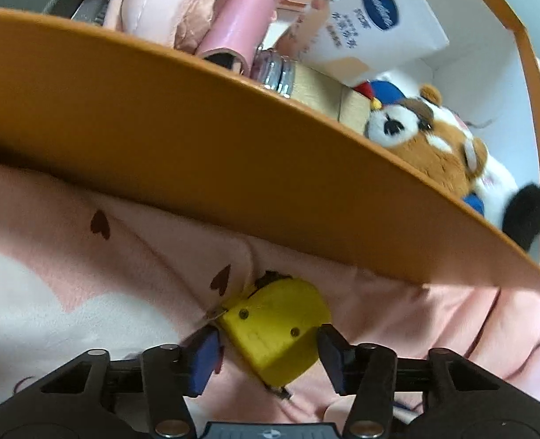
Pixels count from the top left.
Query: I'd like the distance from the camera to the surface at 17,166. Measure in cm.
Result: 11 centimetres or so.
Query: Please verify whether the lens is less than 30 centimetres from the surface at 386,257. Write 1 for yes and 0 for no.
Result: 1
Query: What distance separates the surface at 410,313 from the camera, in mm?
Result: Estimated at 194 millimetres.
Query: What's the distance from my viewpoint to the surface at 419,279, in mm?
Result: Close to 194 millimetres.
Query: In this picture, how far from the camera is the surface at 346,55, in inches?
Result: It's about 5 inches away.
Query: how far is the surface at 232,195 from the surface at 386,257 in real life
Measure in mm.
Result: I'd say 85 millimetres.
